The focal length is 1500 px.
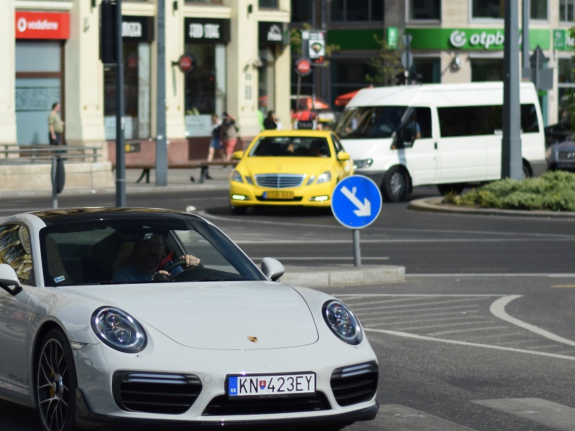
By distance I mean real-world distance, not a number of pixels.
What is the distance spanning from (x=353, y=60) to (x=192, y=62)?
23922mm

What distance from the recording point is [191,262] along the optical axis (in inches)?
332

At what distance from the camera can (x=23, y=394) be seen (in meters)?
7.90

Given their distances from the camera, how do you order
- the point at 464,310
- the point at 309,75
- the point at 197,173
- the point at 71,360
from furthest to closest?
the point at 309,75 → the point at 197,173 → the point at 464,310 → the point at 71,360

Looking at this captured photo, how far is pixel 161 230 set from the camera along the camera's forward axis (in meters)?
8.53

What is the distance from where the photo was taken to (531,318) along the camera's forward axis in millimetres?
13597

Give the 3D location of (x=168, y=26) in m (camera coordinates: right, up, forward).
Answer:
(-3.72, 5.93, 46.91)

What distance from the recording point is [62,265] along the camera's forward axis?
8.18 metres

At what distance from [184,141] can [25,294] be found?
129 ft

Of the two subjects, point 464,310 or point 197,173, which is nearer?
point 464,310

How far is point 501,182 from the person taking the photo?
2952 cm

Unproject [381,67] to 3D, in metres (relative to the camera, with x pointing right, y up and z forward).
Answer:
(4.11, 6.44, 65.55)

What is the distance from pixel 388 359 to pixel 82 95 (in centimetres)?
3405

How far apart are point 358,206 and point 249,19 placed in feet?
110

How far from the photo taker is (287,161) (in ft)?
92.0

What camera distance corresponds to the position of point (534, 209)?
28.4 m

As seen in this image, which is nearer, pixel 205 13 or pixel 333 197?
pixel 333 197

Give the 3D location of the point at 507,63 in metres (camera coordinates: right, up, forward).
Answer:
(4.37, 3.01, 29.87)

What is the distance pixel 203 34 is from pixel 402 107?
17.0 m

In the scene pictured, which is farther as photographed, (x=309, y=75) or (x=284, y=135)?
(x=309, y=75)

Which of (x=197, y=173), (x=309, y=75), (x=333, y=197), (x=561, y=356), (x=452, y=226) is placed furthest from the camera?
(x=309, y=75)

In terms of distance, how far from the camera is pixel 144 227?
848cm

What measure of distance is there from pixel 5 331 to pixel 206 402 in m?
1.54
